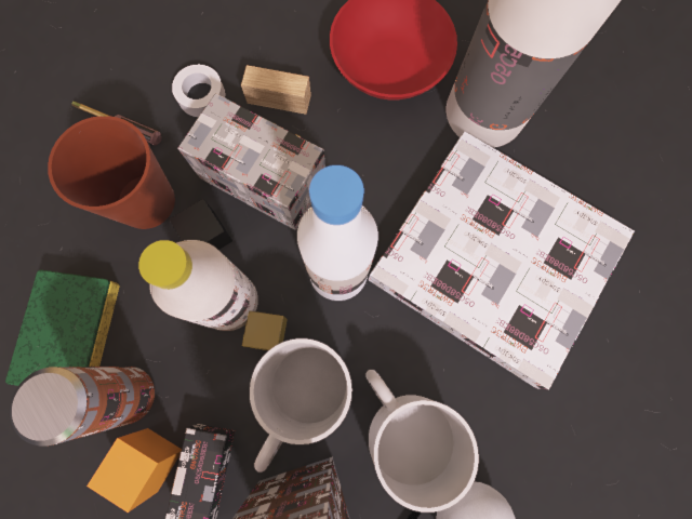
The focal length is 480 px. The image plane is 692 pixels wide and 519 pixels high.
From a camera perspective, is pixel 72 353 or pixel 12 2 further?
pixel 12 2

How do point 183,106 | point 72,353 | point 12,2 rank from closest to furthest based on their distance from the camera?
point 72,353 → point 183,106 → point 12,2

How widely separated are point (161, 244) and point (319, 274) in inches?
4.50

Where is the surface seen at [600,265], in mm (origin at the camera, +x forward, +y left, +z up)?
(461, -247, -6)

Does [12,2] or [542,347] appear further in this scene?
[12,2]

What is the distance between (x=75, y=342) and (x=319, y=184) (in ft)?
1.053

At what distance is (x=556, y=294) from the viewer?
0.455m

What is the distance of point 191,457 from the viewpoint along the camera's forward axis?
16.32 inches

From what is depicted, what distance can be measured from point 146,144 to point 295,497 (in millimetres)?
308

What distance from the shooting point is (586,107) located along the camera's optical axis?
0.532 metres

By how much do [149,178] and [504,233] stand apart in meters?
0.333

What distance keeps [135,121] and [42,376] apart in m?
0.290

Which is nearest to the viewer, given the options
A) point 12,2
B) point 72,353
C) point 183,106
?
point 72,353

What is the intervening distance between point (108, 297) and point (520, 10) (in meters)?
0.432

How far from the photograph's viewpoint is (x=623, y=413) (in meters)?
0.461

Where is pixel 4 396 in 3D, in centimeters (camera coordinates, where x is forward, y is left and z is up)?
(45.8, 32.8, -13.2)

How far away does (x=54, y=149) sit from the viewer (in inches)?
15.98

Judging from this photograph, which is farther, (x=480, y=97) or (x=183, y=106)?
(x=183, y=106)

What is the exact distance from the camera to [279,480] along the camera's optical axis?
1.362ft

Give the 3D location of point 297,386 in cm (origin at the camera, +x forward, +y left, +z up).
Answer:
(45.9, 4.6, -12.2)

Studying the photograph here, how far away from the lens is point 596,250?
465mm

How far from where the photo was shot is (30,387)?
0.331 m

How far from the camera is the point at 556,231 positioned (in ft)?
1.536
